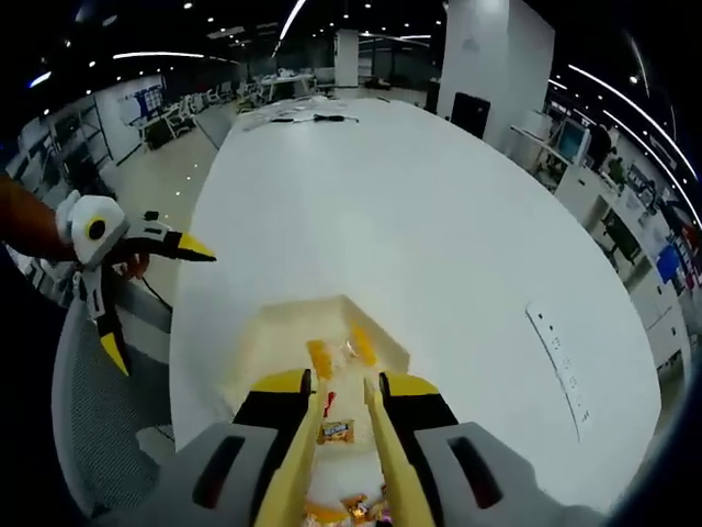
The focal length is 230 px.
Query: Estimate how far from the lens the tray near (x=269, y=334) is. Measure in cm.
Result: 28.4 centimetres
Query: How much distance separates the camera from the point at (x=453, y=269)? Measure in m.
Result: 0.369 metres
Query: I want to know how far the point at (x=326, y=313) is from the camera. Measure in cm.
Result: 30.0 centimetres
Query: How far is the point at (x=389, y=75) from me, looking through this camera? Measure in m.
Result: 3.918 metres
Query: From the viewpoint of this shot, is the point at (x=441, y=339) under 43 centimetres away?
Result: yes
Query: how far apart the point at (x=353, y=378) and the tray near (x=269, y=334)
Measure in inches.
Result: 4.8 inches
